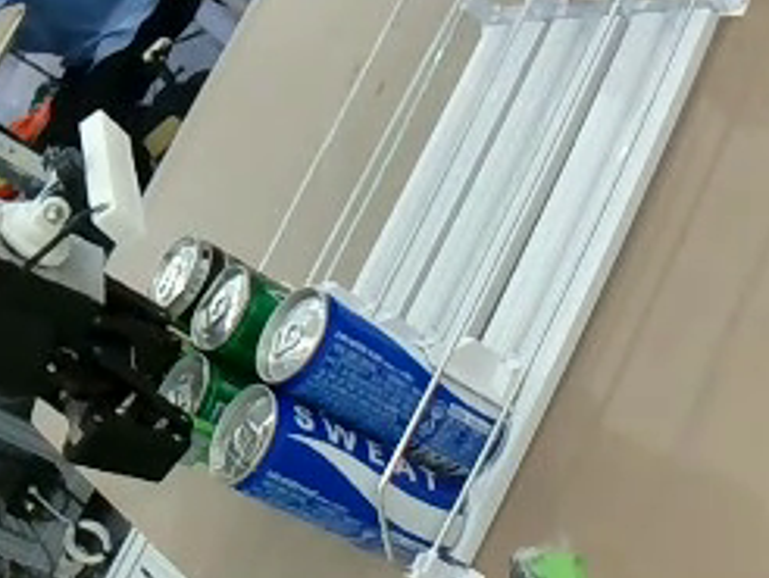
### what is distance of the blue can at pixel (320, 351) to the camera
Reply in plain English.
53.1 cm from the camera.

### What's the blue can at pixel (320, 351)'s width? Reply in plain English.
Close to 4.6 cm.

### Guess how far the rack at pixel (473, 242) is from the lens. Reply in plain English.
69.9 cm from the camera.

